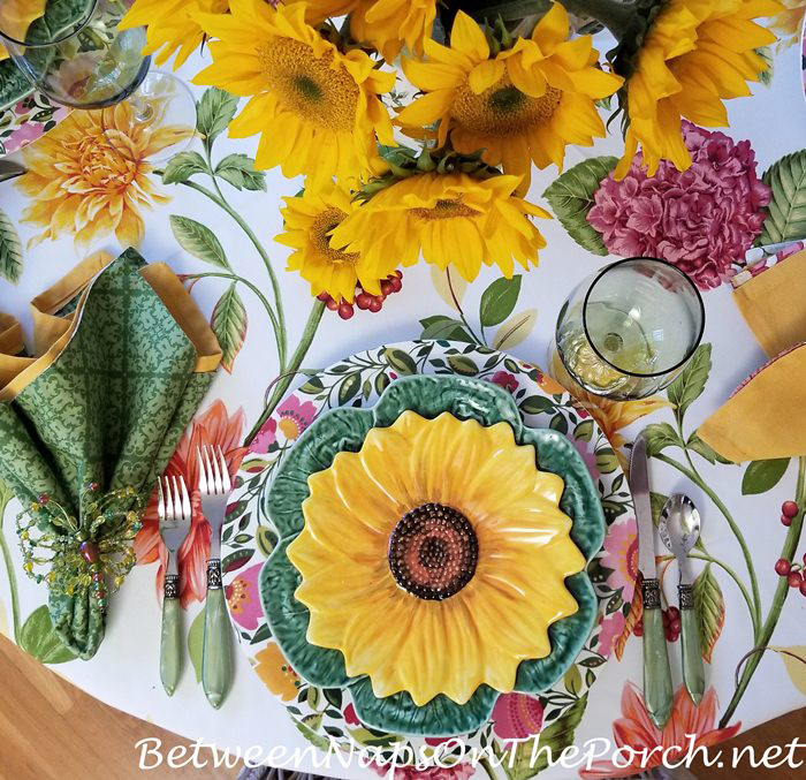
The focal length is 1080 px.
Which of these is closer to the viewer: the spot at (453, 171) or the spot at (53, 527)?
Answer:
The spot at (453, 171).
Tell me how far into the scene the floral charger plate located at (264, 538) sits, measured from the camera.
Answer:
817mm.
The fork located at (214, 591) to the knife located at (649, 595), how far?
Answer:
331mm.
